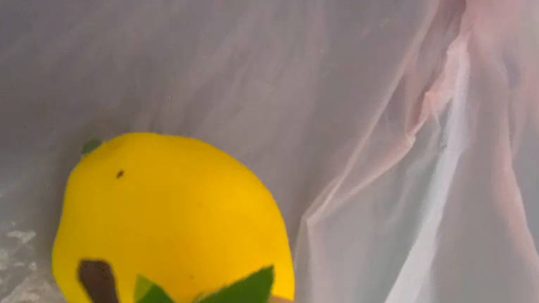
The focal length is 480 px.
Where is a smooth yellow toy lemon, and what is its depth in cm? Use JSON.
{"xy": [168, 210], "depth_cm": 12.6}
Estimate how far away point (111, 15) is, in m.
0.145
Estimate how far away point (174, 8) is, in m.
0.155
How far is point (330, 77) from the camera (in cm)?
19.6
